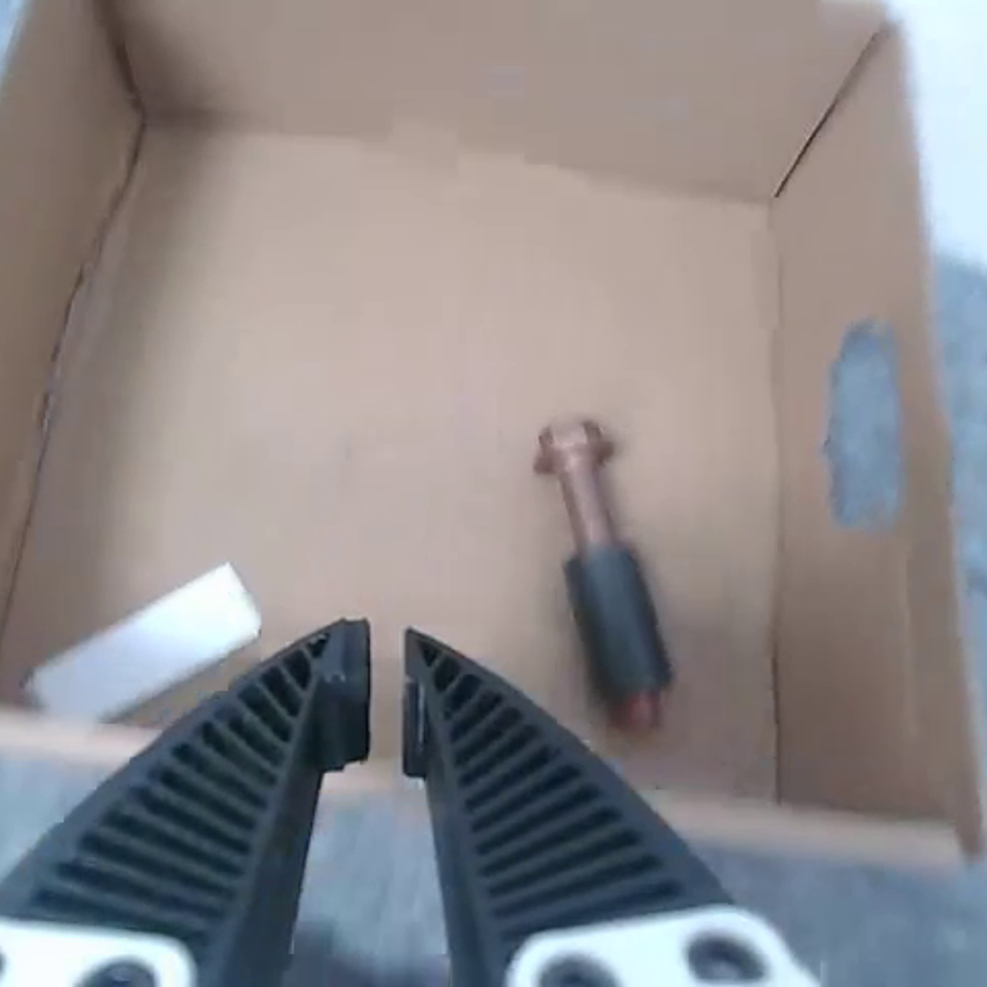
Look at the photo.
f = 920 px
Query: Could you tell me whether the white strip at 149,644 would fit into a gap 0.04 meters wide?
(A) Yes (B) No
Result: A
Query: How far away does the white strip at 149,644 sit from the point where this was shot?
(A) 0.097 meters (B) 0.045 meters (C) 0.462 meters (D) 0.212 meters
Result: D
Query: Tell me the width of the black sleeve at 609,587 in the real world. Answer in metres.
Result: 0.018 meters
Query: Please tell me how long the black sleeve at 609,587 is.
(A) 0.020 meters (B) 0.011 meters (C) 0.006 meters (D) 0.036 meters
Result: D
Query: What's the range from the camera to the black sleeve at 609,587?
(A) 0.386 meters (B) 0.214 meters (C) 0.695 meters
Result: B
